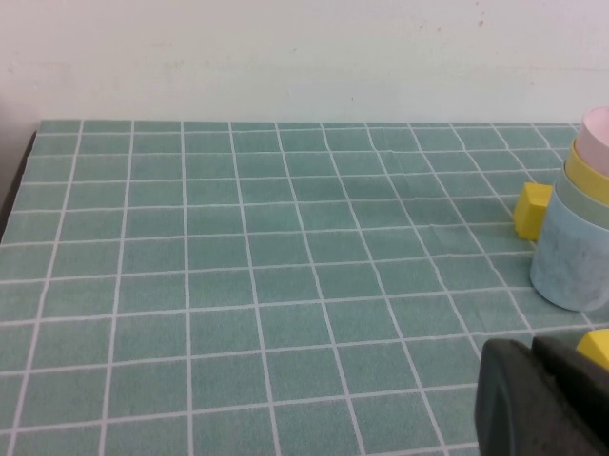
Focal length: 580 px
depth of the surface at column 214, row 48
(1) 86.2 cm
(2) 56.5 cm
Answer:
2
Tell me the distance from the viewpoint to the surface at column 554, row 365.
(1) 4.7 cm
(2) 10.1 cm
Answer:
2
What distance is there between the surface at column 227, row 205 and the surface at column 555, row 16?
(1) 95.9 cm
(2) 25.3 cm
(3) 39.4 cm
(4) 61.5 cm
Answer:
3
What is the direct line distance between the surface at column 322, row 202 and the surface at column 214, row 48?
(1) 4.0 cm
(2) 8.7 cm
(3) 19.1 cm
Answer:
3
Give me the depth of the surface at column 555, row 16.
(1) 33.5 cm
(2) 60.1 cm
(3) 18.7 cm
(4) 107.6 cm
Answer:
2
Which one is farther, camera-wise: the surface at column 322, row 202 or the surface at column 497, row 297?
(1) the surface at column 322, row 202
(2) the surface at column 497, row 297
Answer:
1
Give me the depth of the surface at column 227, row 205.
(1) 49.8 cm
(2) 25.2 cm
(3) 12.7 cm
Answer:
1
